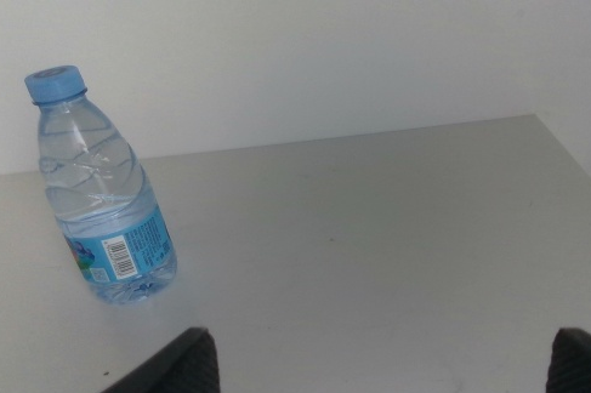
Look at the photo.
Would the blue cap seen at [55, 84] be cut away before the middle if you cropped the photo bit by bit from its right side?
Answer: no
For a narrow frame that holds only half the photo, left or right, which half should go in so the blue cap seen at [55, 84] is excluded?
Answer: right
Does dragging the bottle seen at [101, 195] leftward take it away from the middle of the image?
Answer: yes
Which edge of the photo, right or left, is the bottle seen at [101, 195] nearer to?
Answer: left
